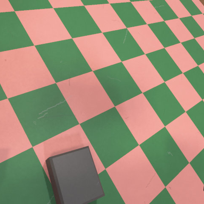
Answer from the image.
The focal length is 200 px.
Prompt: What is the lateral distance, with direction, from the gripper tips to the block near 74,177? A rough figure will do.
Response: 15 millimeters left.

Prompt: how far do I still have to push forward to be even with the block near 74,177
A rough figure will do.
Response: 16 millimeters.

